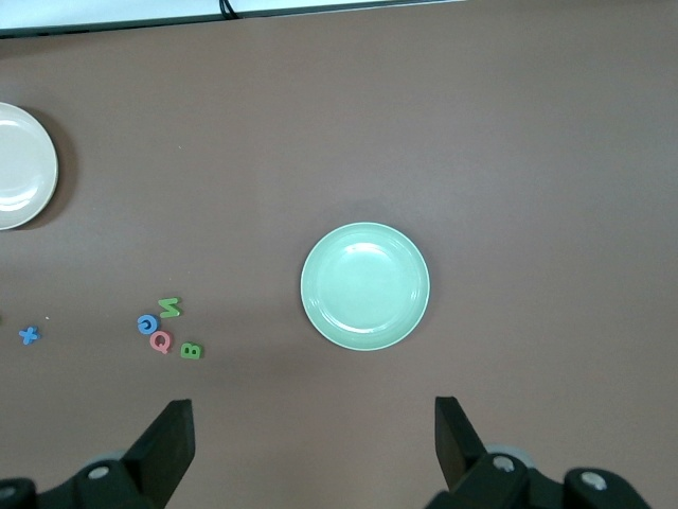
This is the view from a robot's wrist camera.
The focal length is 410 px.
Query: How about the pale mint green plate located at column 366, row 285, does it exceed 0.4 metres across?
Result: no
